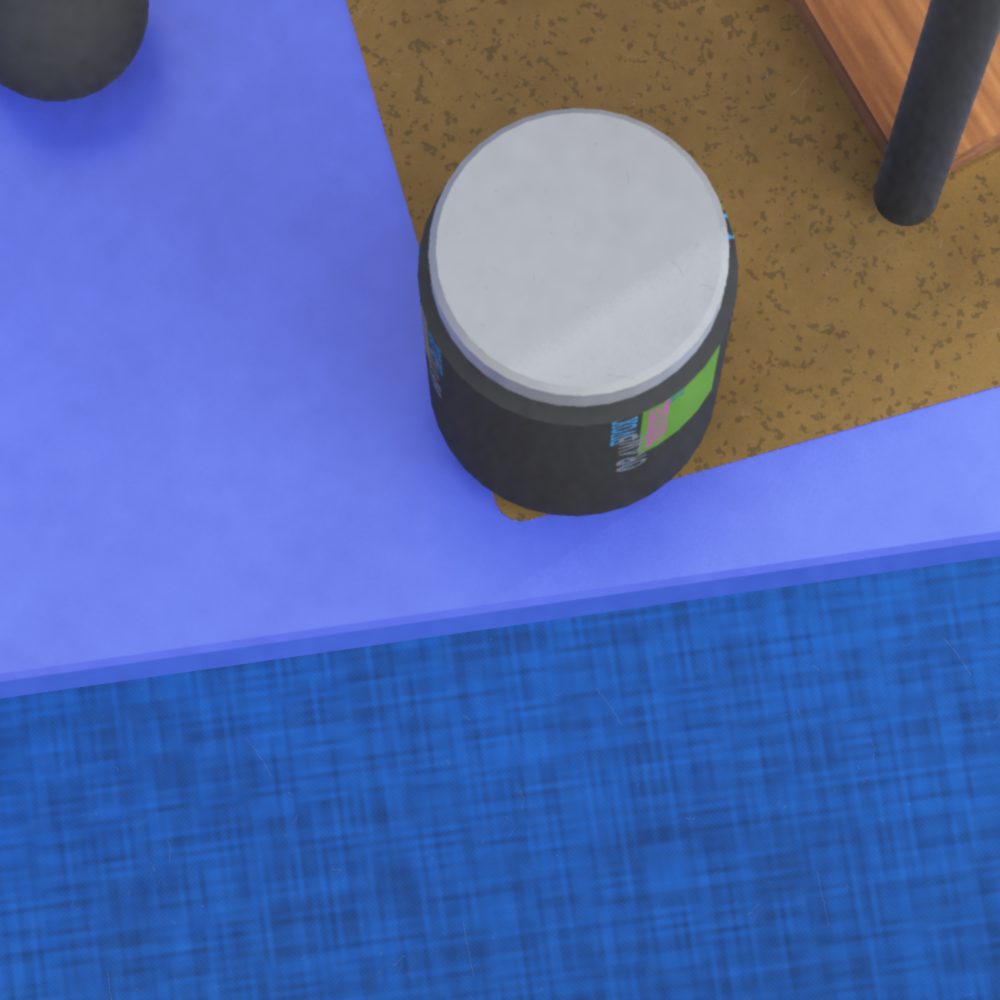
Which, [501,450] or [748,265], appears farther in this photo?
[748,265]

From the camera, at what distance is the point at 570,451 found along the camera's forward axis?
96.7 cm

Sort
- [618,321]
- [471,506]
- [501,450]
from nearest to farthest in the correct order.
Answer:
[618,321]
[501,450]
[471,506]

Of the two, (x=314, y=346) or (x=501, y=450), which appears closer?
(x=501, y=450)

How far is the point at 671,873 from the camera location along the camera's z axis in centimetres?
194.2

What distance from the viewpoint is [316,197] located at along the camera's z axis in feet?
3.52

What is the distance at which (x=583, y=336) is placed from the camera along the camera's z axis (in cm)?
92.4

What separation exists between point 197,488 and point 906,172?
0.755 feet

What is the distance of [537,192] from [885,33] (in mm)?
181

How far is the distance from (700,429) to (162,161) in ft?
0.62

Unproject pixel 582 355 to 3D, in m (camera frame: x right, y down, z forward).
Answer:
(0.022, -0.038, 0.923)

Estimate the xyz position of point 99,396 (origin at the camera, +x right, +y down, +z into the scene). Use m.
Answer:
(-0.121, -0.031, 1.059)

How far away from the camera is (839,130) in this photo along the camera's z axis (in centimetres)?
107.6

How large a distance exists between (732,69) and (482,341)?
19.7 cm

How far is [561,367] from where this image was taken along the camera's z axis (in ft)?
3.02

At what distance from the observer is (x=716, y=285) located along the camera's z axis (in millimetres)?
927

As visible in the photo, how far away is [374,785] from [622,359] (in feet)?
3.46

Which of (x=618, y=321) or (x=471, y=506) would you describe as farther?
(x=471, y=506)

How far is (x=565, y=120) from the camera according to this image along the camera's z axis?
0.94 metres

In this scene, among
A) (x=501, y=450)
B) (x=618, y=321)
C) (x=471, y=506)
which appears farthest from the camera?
(x=471, y=506)

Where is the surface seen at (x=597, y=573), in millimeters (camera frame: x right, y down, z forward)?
(29, 22, 1045)

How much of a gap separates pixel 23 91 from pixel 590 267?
8.50 inches

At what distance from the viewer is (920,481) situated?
1051 millimetres
